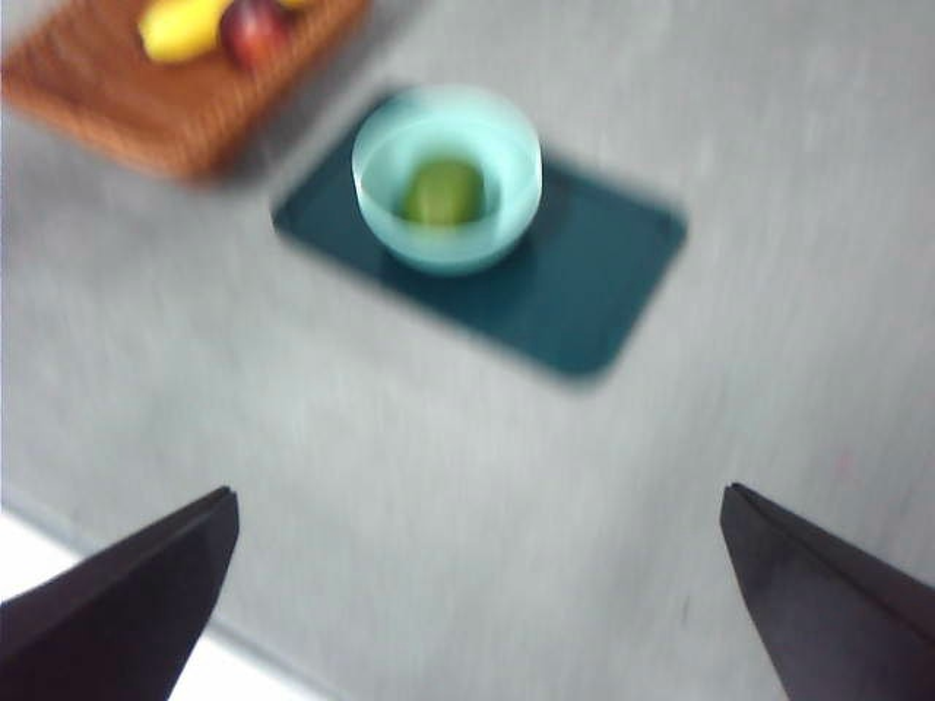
What's the approach-axis offset to the teal bowl at column 420, row 124 from the fingertips (metres)? Tell me briefly. Answer: About 0.360 metres, forward only.
Up or down in the image to point at the teal bowl at column 420, row 124? Tell me briefly. Answer: Needs to go up.
what sideways move puts the gripper in line with the teal bowl at column 420, row 124 (metres)? Tell me briefly. Answer: 0.040 metres left, roughly.
Tell me the sideways offset of the tray at column 566, row 298 relative to the end effector. (in metres) Tell me briefly. Answer: Something like 0.058 metres right.
